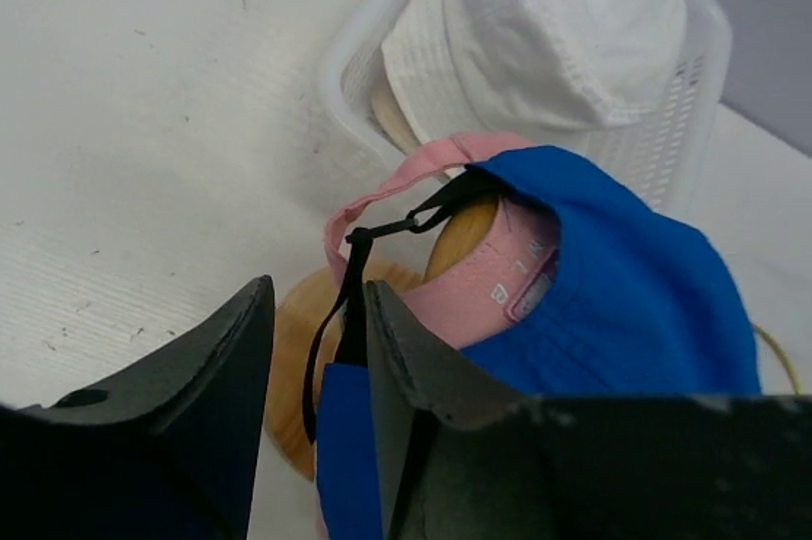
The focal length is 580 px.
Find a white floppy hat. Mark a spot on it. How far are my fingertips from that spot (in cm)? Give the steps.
Where the fingertips would meet: pixel (322, 288), depth ~ 14.9 cm
White floppy hat: pixel (541, 29), depth ~ 35.1 cm
Ahead = object depth - fingertip depth = 35.1 - 14.9 = 20.2 cm
Right of the fingertips ~ 12.7 cm
Down from the fingertips ~ -13.5 cm
Straight-line distance = sqrt(ahead**2 + right**2 + down**2) = sqrt(20.2**2 + 12.7**2 + (-13.5)**2) = 27.4 cm
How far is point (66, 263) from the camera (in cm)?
34.7
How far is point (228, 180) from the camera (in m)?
0.400
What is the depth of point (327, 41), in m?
0.466
